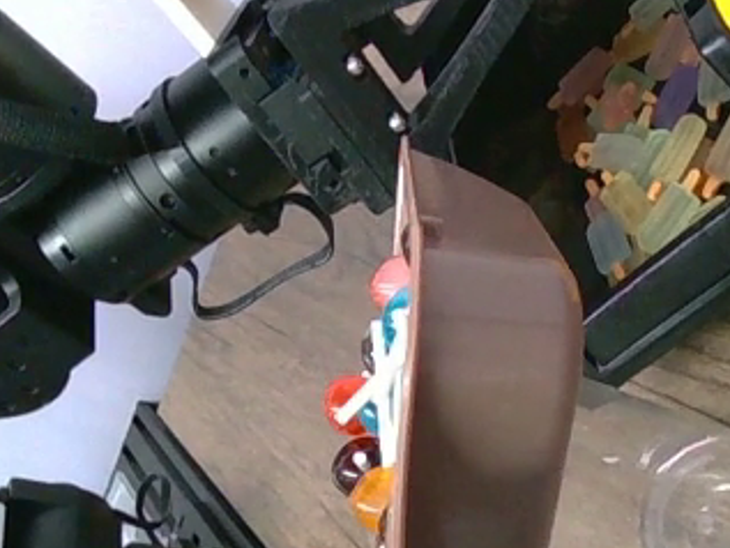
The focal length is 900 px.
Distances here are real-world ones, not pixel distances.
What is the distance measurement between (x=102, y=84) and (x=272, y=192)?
0.51 metres

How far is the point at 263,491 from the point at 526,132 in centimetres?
28.9

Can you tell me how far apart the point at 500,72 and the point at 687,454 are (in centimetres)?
19.2

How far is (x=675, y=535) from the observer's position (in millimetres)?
296

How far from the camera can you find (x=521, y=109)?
42.1 centimetres

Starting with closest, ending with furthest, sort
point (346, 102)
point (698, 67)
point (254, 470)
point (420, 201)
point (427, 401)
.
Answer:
1. point (427, 401)
2. point (420, 201)
3. point (346, 102)
4. point (698, 67)
5. point (254, 470)

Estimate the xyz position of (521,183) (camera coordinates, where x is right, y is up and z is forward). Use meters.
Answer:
(0.073, 0.041, 0.415)

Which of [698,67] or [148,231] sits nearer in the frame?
[148,231]

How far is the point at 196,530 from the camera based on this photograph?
2.007 feet

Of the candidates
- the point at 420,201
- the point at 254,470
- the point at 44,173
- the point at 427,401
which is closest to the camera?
the point at 427,401

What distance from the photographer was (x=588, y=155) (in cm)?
38.6

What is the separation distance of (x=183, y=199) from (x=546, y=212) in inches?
6.65

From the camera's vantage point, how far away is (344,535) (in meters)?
0.47

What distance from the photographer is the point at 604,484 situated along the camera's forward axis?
13.04 inches

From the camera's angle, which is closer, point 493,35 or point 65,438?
point 493,35

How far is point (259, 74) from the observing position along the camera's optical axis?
273mm

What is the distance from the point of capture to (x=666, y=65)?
0.37 metres

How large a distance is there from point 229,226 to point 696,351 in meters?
0.17

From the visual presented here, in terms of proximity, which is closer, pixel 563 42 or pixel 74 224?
pixel 74 224

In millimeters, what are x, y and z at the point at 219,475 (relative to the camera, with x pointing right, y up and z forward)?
(-102, -143, 633)

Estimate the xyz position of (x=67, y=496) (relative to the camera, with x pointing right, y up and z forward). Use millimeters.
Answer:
(-167, -126, 508)

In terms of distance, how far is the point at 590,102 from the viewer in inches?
15.76

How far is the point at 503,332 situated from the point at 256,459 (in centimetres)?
50.3
